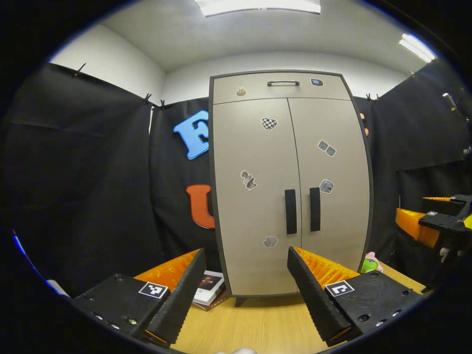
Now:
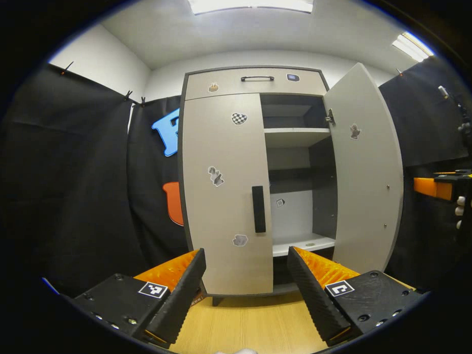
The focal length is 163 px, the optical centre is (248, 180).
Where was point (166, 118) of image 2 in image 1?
[188, 121]
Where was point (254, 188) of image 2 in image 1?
[286, 191]
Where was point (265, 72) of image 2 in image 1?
[290, 76]
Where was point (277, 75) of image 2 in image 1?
[302, 79]
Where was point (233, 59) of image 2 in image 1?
[250, 62]
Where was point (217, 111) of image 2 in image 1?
[247, 115]
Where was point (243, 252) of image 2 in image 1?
[272, 254]
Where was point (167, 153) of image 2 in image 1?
[190, 156]
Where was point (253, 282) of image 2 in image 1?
[280, 282]
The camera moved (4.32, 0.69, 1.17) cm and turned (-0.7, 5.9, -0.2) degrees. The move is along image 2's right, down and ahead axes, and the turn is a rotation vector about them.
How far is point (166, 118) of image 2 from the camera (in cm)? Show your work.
In image 1: (188, 121)
Lens distortion: too large to triangulate
Depth by eye ≈ 87.8 cm
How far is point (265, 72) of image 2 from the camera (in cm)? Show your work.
In image 1: (290, 76)
Lens distortion: too large to triangulate
Depth by eye ≈ 45.8 cm
